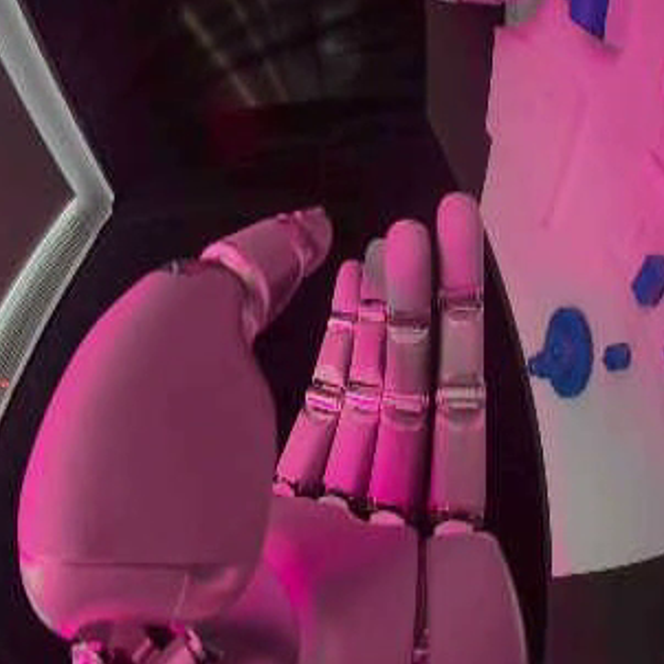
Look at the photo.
How far from the camera would you say the spot at <27, 300> is?
Answer:
Roughly 33.9 inches.
Checking: how far is the spot at <1, 330> from my camera right now?
Answer:
Roughly 29.1 inches.
Figure out whether the spot at <60, 220> or the spot at <1, 385> is nearer the camera.
Answer:
The spot at <1, 385>.
From the camera's point of view, how much farther is the spot at <86, 170> than the spot at <16, 238>?
Answer:
Roughly 12.9 inches.
What's the z-distance of the spot at <58, 60> from the camera?
Answer:
Roughly 31.3 inches.
Using depth, how far is the spot at <1, 330> from the spot at <60, 220>?
Answer:
Roughly 21.2 inches.
